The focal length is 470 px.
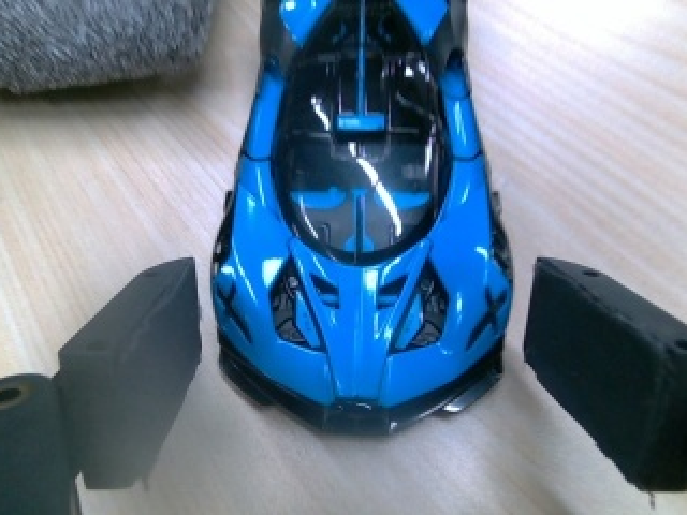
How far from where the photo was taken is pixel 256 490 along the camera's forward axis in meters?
0.102

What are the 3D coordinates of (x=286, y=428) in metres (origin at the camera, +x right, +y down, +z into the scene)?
(-0.013, 0.040, 0.109)

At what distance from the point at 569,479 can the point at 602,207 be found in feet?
0.254

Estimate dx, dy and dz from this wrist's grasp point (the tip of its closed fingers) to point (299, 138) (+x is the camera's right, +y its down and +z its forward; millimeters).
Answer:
(-14, -36, 3)

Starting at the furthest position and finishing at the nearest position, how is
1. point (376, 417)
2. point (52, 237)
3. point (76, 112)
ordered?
point (76, 112), point (52, 237), point (376, 417)

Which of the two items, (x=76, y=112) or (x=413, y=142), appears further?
(x=76, y=112)

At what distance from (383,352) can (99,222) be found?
10.1 cm

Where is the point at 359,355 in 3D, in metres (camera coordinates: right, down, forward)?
(0.003, 0.020, 0.094)

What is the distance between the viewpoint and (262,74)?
0.426ft

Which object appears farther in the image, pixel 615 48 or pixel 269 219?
pixel 615 48

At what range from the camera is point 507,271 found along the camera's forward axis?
0.101 metres

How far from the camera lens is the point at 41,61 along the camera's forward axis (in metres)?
0.146

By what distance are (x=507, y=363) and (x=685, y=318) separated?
4.7 cm

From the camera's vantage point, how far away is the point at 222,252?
0.344 feet

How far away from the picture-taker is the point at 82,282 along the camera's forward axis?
0.131m

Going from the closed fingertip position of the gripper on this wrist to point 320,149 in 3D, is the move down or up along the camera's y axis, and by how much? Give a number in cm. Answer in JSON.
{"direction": "up", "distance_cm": 3.3}

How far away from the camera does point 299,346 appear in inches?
3.80

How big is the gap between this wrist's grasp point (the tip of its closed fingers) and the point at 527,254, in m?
0.051

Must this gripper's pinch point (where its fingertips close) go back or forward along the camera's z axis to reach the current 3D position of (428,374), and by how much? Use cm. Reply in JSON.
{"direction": "back", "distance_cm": 1.8}

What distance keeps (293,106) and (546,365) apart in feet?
0.275

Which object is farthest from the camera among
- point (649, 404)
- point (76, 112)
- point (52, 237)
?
point (76, 112)

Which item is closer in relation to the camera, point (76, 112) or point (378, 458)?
point (378, 458)

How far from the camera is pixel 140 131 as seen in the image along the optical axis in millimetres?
161

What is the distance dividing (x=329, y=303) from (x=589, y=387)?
0.049 metres

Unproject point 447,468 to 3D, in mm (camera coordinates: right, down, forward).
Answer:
(23, 47, 104)

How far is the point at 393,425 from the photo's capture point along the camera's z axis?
0.098m

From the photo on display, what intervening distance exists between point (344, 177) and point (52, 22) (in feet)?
0.367
